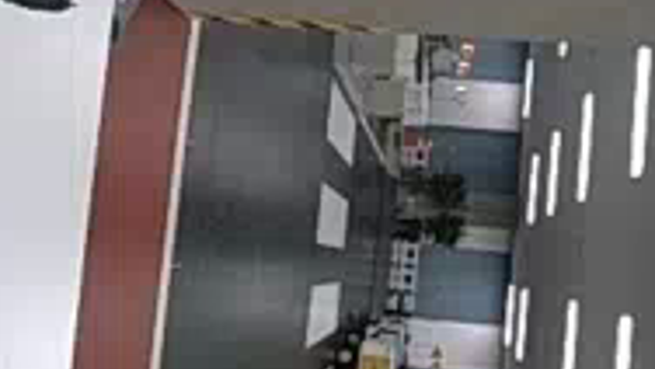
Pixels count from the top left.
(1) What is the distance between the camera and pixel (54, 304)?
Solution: about 55.2 centimeters
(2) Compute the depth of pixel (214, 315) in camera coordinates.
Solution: about 391.3 centimeters
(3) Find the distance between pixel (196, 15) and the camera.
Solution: about 309.3 centimeters
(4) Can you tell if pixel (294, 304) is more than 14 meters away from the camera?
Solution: nope
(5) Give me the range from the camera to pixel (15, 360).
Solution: about 51.0 centimeters
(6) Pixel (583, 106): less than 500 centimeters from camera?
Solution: nope
